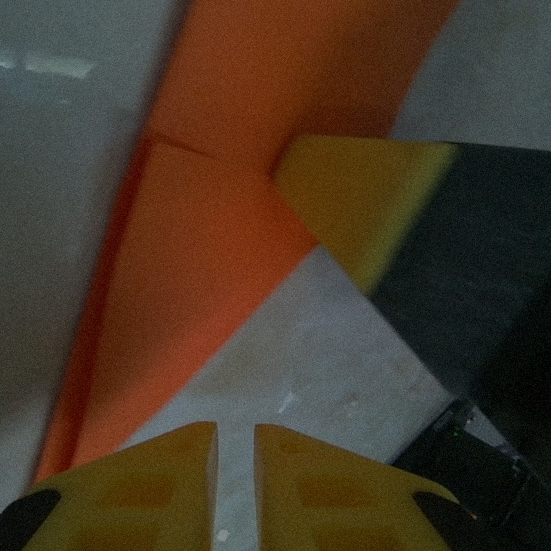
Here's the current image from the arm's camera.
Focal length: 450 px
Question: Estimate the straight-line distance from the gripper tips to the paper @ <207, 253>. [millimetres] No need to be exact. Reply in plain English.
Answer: roughly 45mm

